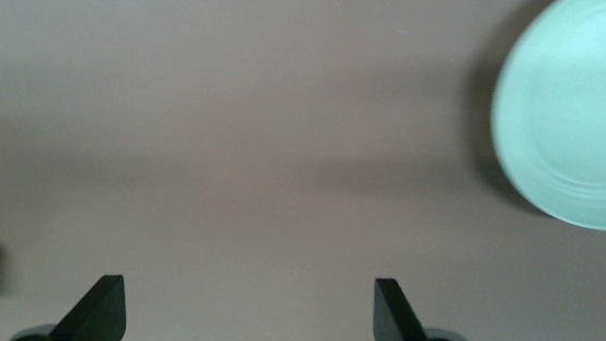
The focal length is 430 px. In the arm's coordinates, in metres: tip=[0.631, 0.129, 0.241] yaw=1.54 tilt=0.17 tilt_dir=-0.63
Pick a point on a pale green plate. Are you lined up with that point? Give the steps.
Pale green plate: pixel (559, 125)
Going straight down, the gripper lands at: (291, 131)
Error right in the picture ≈ 0.233 m
Error up in the picture ≈ 0.011 m
Picture right, in the arm's axes = (cos(yaw), sin(yaw)) = (cos(1.54), sin(1.54)) = (0.031, 1.000)
Picture up, in the arm's axes = (-sin(yaw), cos(yaw)) = (-1.000, 0.031)
Move = error right × picture right + error up × picture up = 0.233 × (0.031, 1.000) + 0.011 × (-1.000, 0.031) = (-0.004, 0.233) m
New position = tip + move = (0.631, 0.129) + (-0.004, 0.233) = (0.627, 0.362) m
Length of the move = √((-0.004)² + 0.233²) = 0.233 m
Lined up (within 0.02 m)? 0.233 ≥ 0.02, so no
